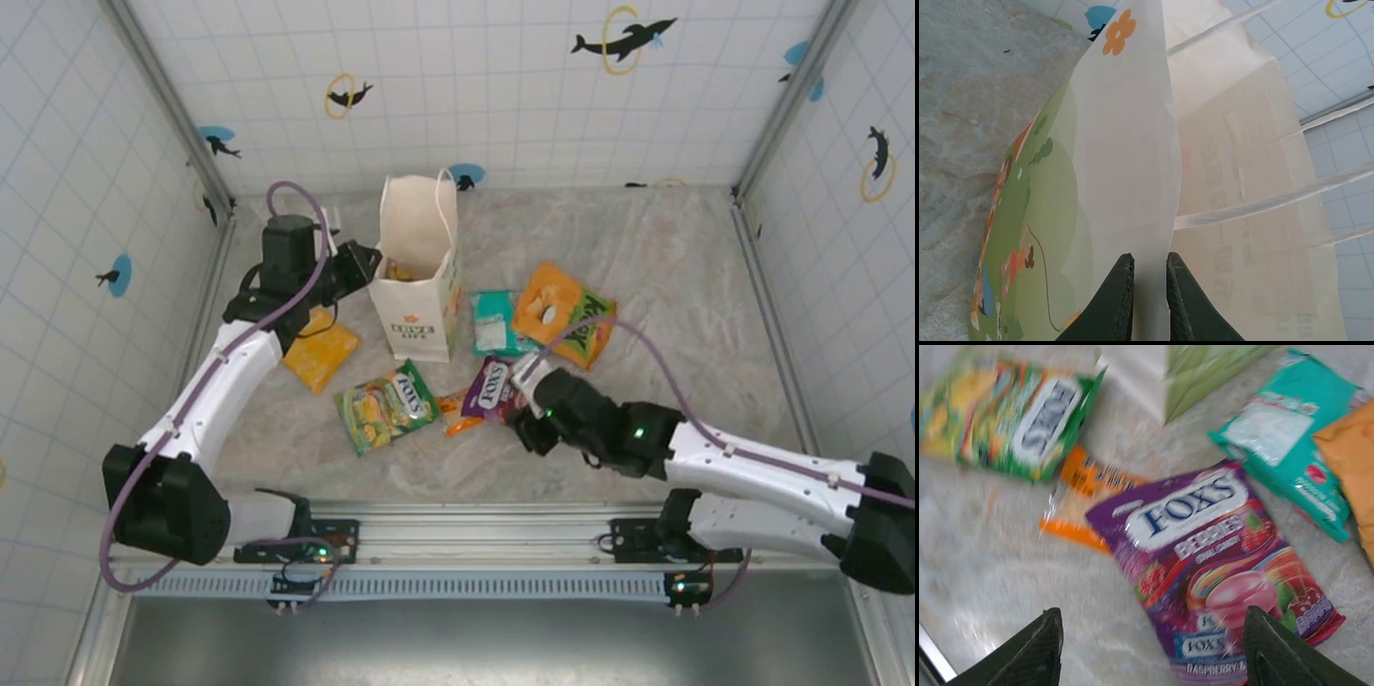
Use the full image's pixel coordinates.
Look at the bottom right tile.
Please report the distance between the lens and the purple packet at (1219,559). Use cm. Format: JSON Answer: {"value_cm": 19.8}
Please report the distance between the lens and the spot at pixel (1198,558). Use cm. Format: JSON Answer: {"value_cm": 19.6}
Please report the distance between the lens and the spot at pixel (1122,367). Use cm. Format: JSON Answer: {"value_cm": 27.5}
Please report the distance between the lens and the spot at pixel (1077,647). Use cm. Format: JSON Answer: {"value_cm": 21.2}
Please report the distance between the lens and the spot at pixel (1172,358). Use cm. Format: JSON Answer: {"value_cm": 21.8}
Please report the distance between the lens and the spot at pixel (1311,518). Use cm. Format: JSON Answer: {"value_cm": 23.2}
